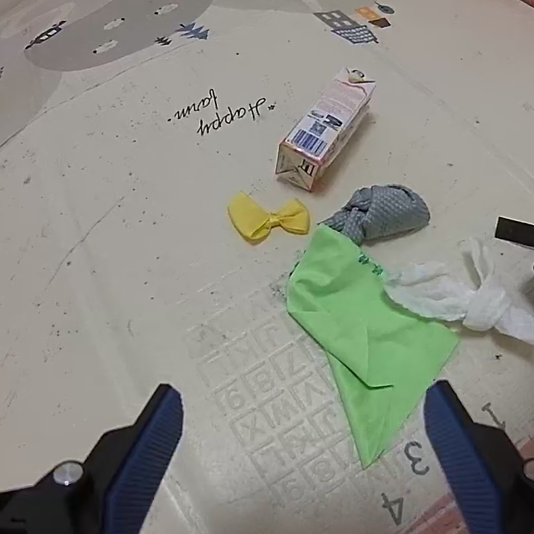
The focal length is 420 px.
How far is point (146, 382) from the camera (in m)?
0.285
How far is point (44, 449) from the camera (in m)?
0.262
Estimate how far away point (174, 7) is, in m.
0.558
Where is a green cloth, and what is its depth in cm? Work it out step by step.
Pixel: (388, 353)
Edges: (287, 292), (416, 405)
Size in the image = √((416 - 287)² + (405 - 292)²) = 171 px
Real size ≈ 12.3 cm
Depth = focal length × real size / size in the image = 420 × 12.3 / 171 = 30.2 cm
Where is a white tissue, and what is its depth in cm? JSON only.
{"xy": [426, 288], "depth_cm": 29.4}
